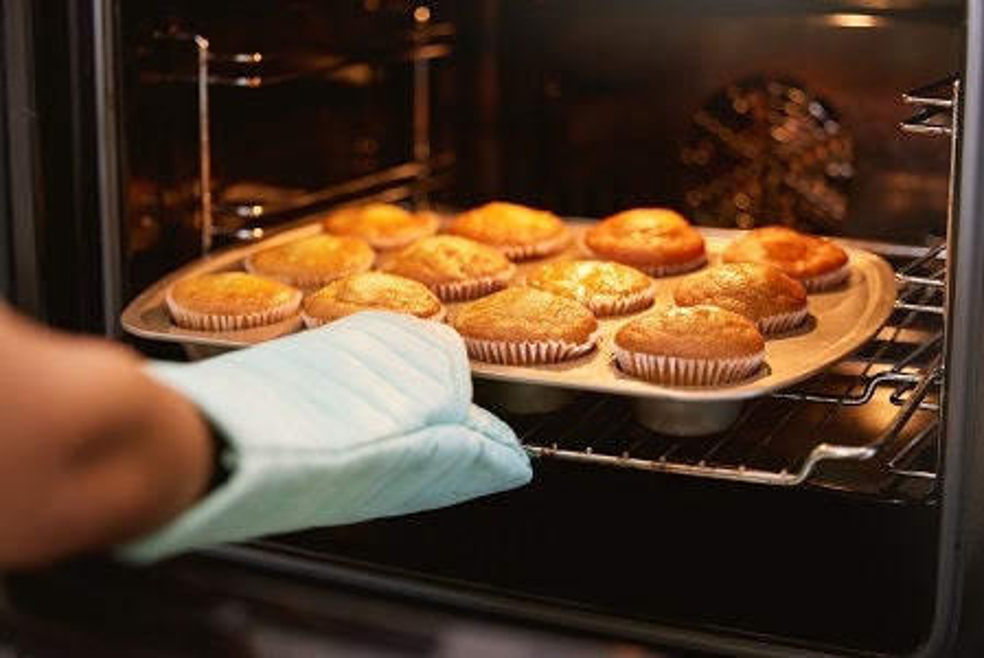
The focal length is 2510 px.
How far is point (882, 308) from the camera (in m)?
1.32
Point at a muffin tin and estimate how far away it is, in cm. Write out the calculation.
Location: (595, 367)
Opposite edges: (128, 327), (857, 347)
Apparent size = √((857 − 128)² + (347 − 327)²) = 729 px
Physical size ≈ 36.5 cm
Depth = focal length × physical size / apparent size = 2510 × 36.5 / 729 = 125.7 cm
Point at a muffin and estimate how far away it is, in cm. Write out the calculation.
Location: (689, 347)
Opposite edges: (614, 347), (763, 347)
Apparent size = 763 − 614 = 149 px
Physical size ≈ 7.2 cm
Depth = focal length × physical size / apparent size = 2510 × 7.2 / 149 = 121.3 cm
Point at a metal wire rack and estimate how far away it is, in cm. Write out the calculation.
Location: (816, 413)
Opposite edges: (535, 457), (943, 330)
Apparent size = √((943 − 535)² + (457 − 330)²) = 427 px
Physical size ≈ 21.0 cm
Depth = focal length × physical size / apparent size = 2510 × 21.0 / 427 = 123.4 cm
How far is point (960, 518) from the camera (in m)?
1.07
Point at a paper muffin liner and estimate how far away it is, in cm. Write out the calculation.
Location: (687, 369)
Opposite edges: (619, 365), (757, 369)
Apparent size = √((757 − 619)² + (369 − 365)²) = 138 px
Physical size ≈ 6.7 cm
Depth = focal length × physical size / apparent size = 2510 × 6.7 / 138 = 121.9 cm
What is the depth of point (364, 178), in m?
1.54
